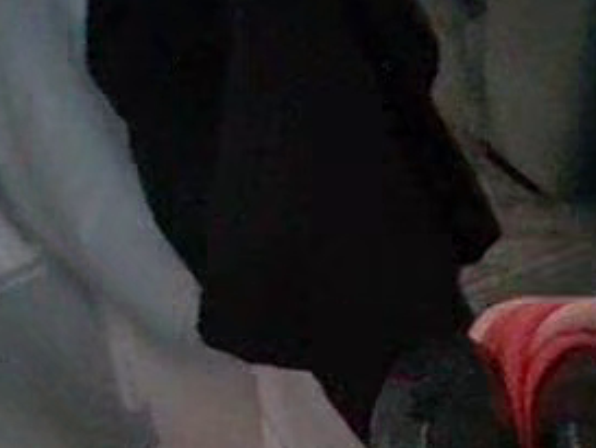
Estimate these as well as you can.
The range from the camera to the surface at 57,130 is 42.1 cm.
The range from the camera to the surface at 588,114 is 90.7 cm.
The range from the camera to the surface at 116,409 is 43.5 cm.
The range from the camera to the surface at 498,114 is 104.4 cm.
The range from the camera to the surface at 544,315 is 9.6 cm.
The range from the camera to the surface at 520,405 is 8.3 cm.
